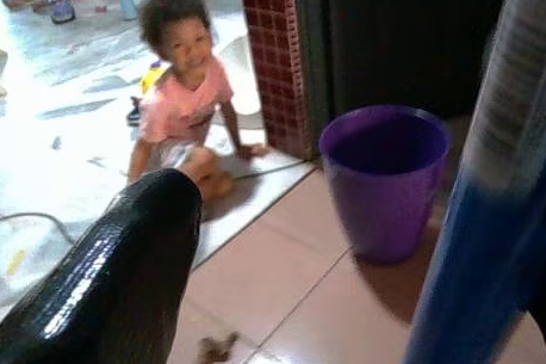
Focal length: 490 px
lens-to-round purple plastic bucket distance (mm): 912
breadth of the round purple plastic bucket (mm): 224
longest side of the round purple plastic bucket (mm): 330
